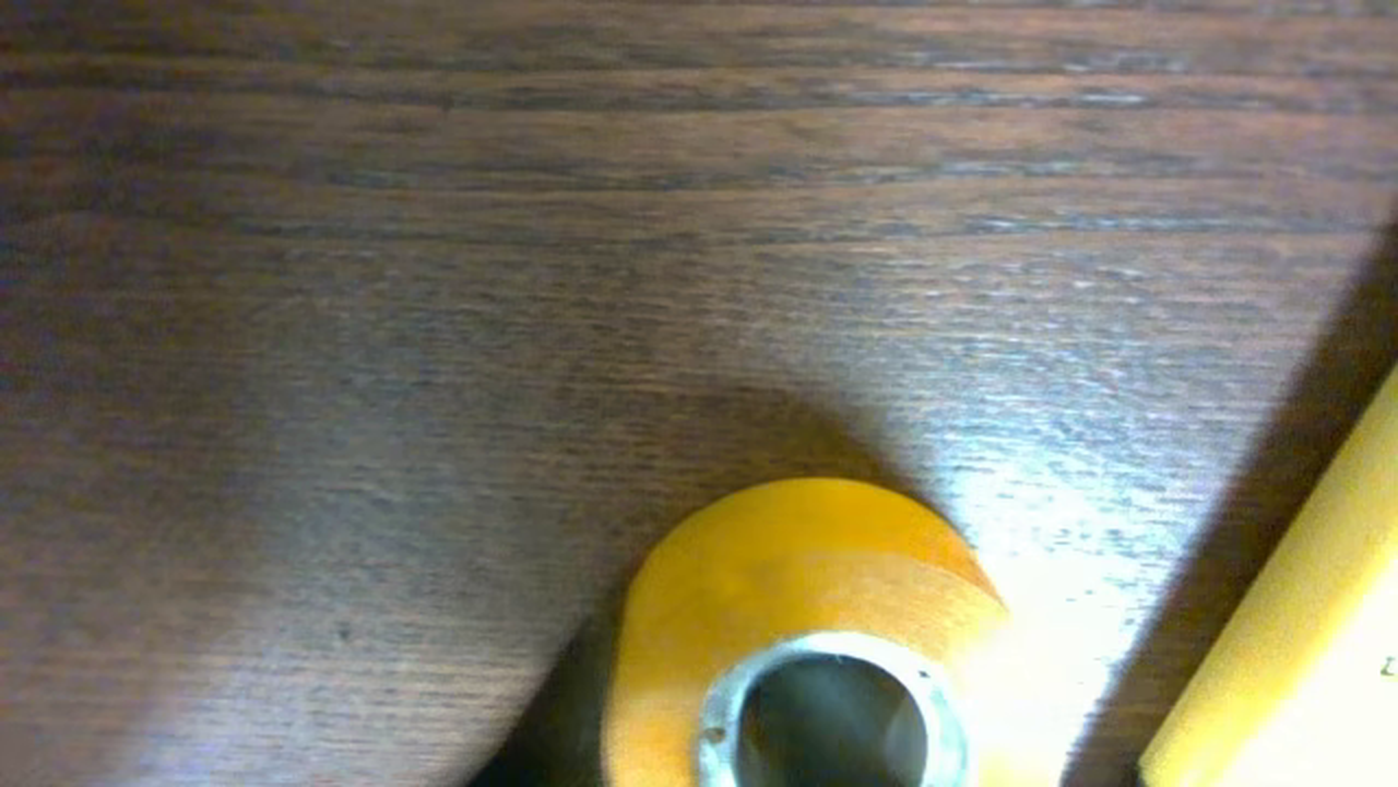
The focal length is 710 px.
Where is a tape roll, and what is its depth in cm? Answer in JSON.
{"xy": [818, 586], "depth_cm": 7.4}
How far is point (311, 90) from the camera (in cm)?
7.7
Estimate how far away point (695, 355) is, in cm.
8.6
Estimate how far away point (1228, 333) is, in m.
0.084
